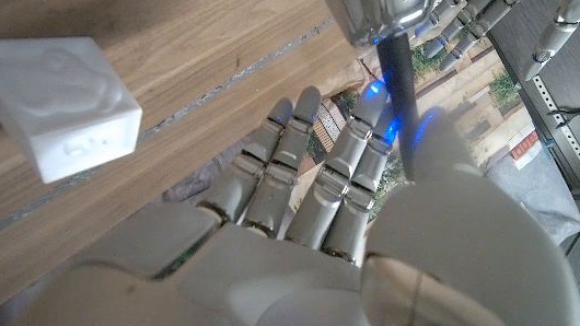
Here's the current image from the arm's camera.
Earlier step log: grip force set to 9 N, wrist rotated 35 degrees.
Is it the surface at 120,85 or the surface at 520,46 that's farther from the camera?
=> The surface at 520,46
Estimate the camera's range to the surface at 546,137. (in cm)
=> 146.5 cm
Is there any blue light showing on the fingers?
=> Yes, near the fingertips.
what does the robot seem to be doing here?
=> It seems to be gripping or handling a dark rod with a shiny metal end.
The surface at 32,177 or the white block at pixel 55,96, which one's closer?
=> The white block at pixel 55,96
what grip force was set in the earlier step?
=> 9 N
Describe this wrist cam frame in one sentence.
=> A silvery robotic hand with jointed fingers reaches over a wood-look surface, with a pale block at the left, a dark rod with a shiny metal end near the thumb, and a patterned surface with greenery and brickwork beyond.
